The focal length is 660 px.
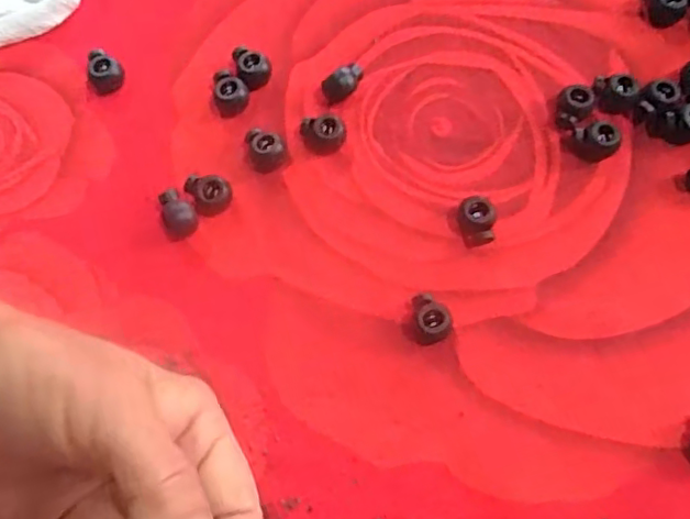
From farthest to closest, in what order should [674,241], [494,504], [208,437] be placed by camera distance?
[674,241]
[494,504]
[208,437]

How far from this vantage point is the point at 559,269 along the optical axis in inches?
10.38

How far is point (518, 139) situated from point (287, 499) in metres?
0.17

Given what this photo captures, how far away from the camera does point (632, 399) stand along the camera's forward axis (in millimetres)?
240

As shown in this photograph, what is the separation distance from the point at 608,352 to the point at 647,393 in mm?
20

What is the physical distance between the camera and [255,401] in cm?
25.3

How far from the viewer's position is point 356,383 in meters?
0.25

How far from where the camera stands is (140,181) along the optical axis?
285 mm

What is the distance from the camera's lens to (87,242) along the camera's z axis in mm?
276

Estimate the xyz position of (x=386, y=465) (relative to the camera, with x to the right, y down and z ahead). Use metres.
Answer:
(0.015, 0.075, 0.239)

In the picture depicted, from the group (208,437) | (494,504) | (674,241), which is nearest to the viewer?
(208,437)

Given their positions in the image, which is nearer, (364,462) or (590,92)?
(364,462)

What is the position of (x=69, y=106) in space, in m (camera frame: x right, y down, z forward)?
(-0.125, -0.069, 0.296)

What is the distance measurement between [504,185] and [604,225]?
4.3 centimetres

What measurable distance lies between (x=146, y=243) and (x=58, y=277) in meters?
0.04

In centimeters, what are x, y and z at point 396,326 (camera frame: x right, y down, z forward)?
(2.0, 2.6, 26.1)

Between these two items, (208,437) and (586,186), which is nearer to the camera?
(208,437)

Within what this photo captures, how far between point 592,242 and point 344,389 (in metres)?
0.12

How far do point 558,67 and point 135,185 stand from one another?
0.635 feet

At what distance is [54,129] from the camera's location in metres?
0.29

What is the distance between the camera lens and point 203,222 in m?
0.28

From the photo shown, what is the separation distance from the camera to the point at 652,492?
230mm
